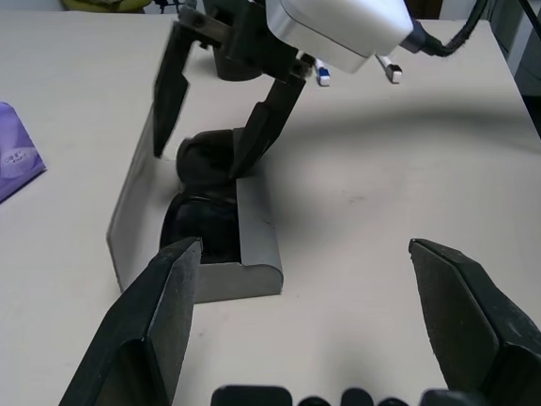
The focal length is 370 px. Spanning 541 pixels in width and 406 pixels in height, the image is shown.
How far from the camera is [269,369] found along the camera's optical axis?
0.549ft

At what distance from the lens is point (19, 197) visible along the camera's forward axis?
0.29 m

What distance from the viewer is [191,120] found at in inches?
14.89

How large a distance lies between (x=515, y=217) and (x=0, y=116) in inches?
14.67

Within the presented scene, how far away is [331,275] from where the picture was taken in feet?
0.69

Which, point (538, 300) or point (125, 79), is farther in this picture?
point (125, 79)

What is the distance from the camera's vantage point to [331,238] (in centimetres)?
23.3

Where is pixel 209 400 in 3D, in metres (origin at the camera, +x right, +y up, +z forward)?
(-0.026, -0.086, 0.158)

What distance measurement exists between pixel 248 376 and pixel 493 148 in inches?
10.56

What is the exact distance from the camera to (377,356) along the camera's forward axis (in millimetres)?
169

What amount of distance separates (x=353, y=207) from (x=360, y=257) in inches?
1.90

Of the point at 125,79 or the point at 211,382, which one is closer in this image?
the point at 211,382

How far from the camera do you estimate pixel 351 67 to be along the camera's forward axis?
13.8 cm

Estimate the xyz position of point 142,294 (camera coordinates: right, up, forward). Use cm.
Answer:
(-3.0, -2.2, 8.6)

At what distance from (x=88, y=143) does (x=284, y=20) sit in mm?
293

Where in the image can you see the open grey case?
(238,282)

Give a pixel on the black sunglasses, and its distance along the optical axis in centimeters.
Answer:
(201, 200), 23.1 centimeters

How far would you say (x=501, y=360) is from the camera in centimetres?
7.1

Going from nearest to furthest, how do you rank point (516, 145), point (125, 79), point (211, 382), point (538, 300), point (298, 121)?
point (211, 382)
point (538, 300)
point (516, 145)
point (298, 121)
point (125, 79)
